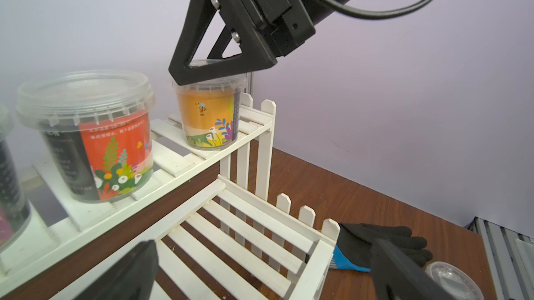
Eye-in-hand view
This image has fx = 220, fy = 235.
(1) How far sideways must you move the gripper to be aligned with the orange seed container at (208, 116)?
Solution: It's 41 millimeters to the left.
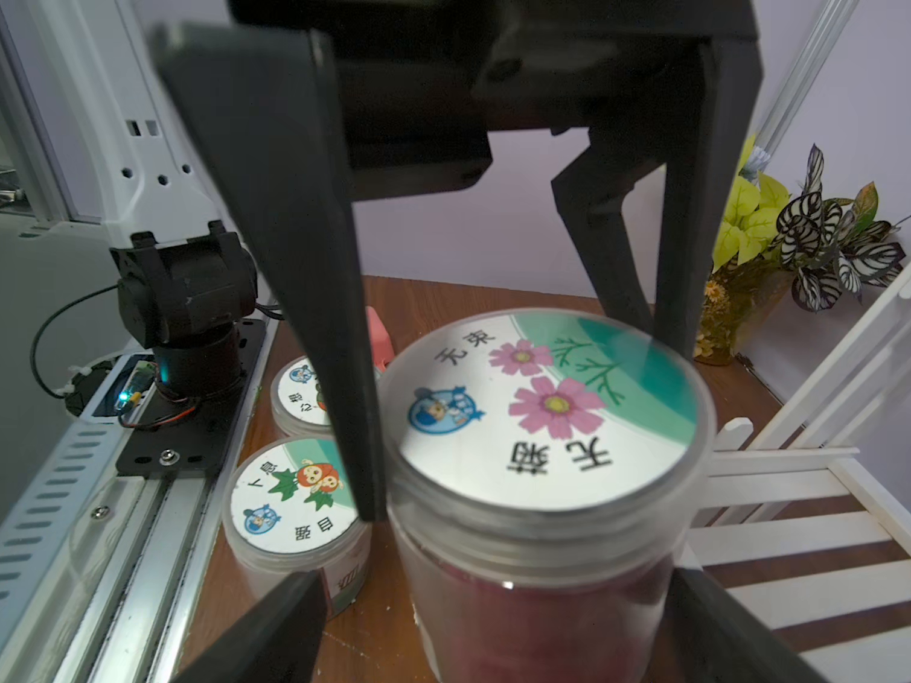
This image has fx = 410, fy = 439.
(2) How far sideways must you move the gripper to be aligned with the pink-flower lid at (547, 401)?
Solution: It's 11 millimeters to the right.
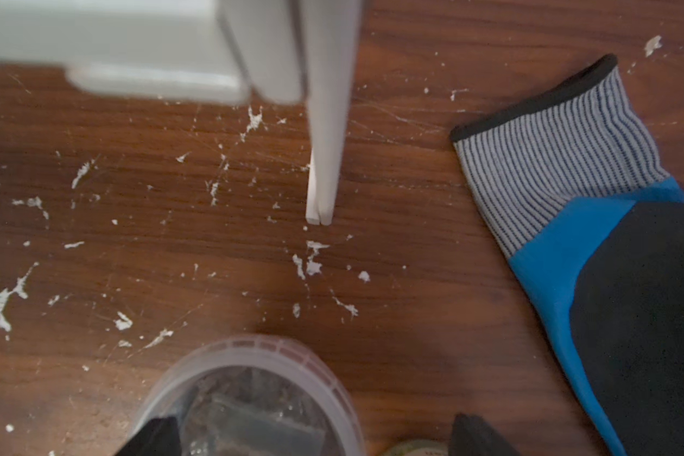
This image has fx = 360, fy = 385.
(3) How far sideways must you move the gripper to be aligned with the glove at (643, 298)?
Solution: It's 135 millimeters to the right.
